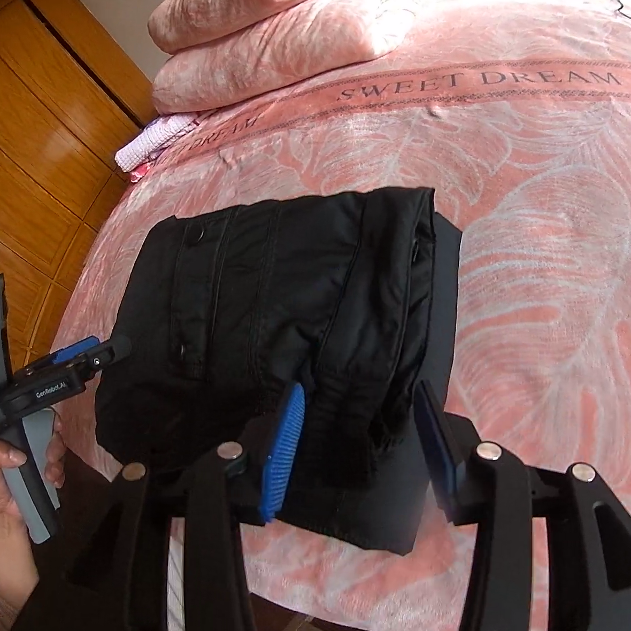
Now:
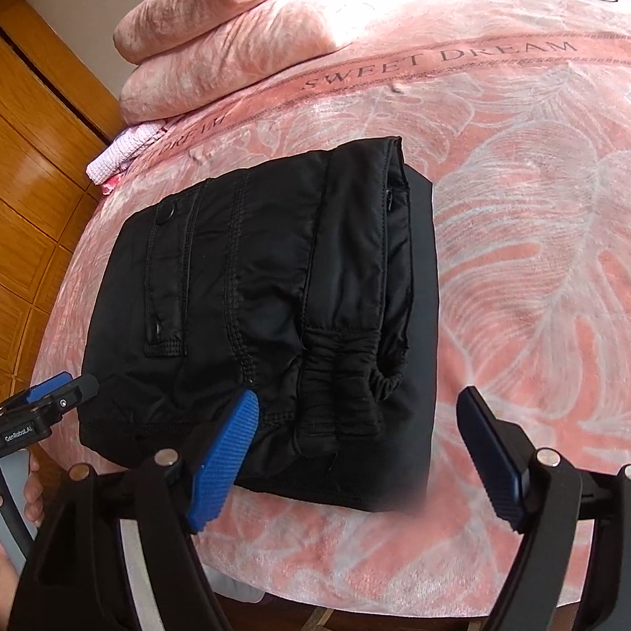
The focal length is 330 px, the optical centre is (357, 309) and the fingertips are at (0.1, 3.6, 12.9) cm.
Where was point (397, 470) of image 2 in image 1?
[391, 513]
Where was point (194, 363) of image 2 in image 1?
[215, 390]
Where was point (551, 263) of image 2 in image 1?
[568, 329]
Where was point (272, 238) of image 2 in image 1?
[302, 282]
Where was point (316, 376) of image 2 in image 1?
[322, 416]
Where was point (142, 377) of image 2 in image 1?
[163, 393]
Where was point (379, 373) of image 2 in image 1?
[383, 424]
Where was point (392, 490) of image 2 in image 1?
[385, 528]
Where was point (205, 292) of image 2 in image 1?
[231, 325]
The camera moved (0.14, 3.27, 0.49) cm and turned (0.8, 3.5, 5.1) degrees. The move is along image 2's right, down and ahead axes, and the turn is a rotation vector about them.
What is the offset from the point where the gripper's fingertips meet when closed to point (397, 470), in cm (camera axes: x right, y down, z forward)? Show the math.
In image 1: (391, 513)
Lens distortion: too large to triangulate
Depth by eye ≈ 14.0 cm
Right of the camera ≈ 1.8 cm
Down from the camera ≈ 7.5 cm
Offset = (right, down, depth) − fingertips = (1.8, 7.5, 14.0) − (0.1, 3.6, 12.9) = (1.7, 3.9, 1.1) cm
Would the fingertips close on that exact spot? no
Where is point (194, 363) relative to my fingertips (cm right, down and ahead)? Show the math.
In image 1: (215, 390)
Lens distortion: too large to triangulate
Depth by eye ≈ 16.6 cm
Right of the camera ≈ -9.1 cm
Down from the camera ≈ 3.0 cm
Offset = (right, down, depth) − fingertips = (-9.1, 3.0, 16.6) − (0.1, 3.6, 12.9) = (-9.2, -0.6, 3.7) cm
Would the fingertips close on that exact spot? no
